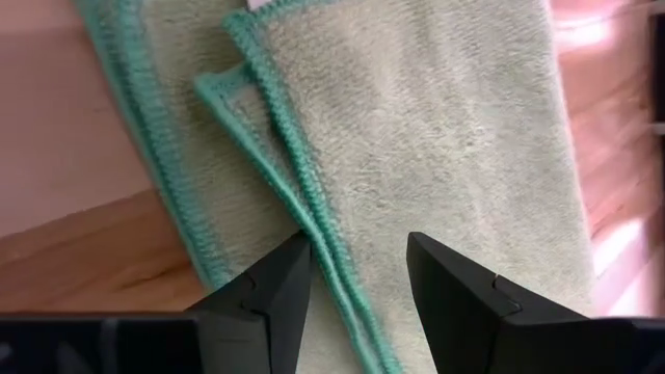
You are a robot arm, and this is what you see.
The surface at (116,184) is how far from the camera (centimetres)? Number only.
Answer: 9
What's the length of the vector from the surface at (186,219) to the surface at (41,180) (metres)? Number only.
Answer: 0.04
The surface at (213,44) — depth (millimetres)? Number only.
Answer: 100
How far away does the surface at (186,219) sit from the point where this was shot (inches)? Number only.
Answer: 4
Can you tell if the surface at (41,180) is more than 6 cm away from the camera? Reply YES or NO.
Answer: YES.
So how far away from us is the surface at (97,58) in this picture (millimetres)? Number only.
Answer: 87
